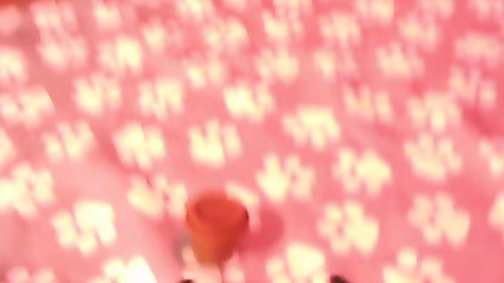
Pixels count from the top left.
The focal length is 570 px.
How far back from the lens is the pink paw-print cloth? Reply in plain English.
Answer:
The depth is 354mm.
The coffee capsule less wide than 51mm? Reply YES or NO.
Answer:
YES
Estimate the distance between the camera and the coffee capsule. Reply in plain English.
Answer:
Maybe 259mm.
What distance is there between the coffee capsule at (215, 224) and the pink paw-print cloth at (436, 114)? Reply in plain English.
Answer:
It comes to 174mm.
